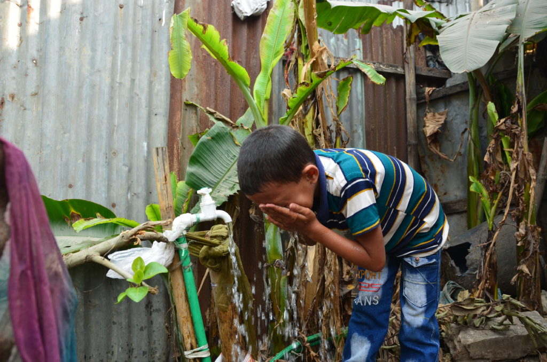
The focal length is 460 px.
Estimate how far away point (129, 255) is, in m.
2.289
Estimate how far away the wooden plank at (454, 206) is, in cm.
429.7
